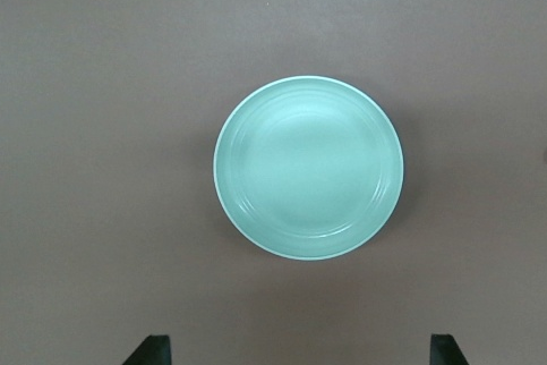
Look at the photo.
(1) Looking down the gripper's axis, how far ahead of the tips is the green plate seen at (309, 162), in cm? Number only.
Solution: 31.7
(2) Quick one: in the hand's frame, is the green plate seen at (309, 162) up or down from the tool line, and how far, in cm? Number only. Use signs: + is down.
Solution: -5.2
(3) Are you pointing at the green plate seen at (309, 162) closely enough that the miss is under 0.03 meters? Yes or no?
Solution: no
